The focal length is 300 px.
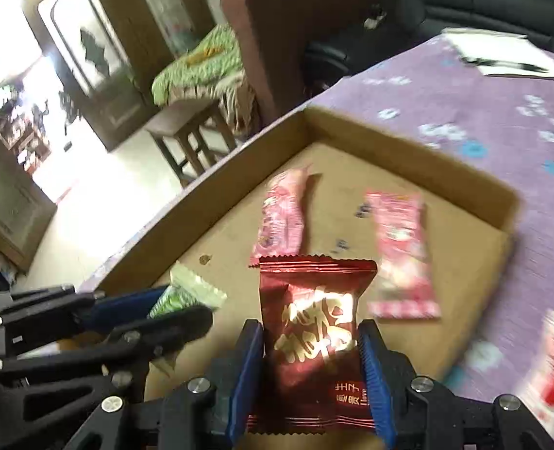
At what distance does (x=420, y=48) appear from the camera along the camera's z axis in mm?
389

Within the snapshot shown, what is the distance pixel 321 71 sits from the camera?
1179mm

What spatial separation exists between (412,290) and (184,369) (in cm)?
15.6

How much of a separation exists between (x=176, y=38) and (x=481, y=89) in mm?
3213

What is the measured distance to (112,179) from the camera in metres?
2.209

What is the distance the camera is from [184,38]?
8.636ft

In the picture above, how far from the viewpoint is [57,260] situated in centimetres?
183.6

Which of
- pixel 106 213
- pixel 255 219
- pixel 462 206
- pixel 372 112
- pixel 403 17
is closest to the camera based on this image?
pixel 462 206

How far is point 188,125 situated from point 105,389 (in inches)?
48.33

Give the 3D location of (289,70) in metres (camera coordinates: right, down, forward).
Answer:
(0.041, -0.705, 1.226)

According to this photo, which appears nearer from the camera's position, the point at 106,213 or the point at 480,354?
the point at 480,354

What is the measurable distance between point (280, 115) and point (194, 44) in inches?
86.10

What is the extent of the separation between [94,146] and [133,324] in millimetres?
3630

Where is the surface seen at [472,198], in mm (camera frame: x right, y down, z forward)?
(137, -22, 178)

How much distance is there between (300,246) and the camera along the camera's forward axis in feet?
0.694

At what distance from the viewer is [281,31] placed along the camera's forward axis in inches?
42.59

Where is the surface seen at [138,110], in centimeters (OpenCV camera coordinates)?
(-143.8, -117.7, 266.7)

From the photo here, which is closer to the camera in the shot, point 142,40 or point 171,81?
point 171,81

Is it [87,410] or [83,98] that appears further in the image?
[83,98]

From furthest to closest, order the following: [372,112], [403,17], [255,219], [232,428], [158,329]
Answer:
[403,17]
[372,112]
[255,219]
[158,329]
[232,428]

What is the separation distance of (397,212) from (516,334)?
0.113 m

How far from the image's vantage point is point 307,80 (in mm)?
1287

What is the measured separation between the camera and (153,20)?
225.7 centimetres
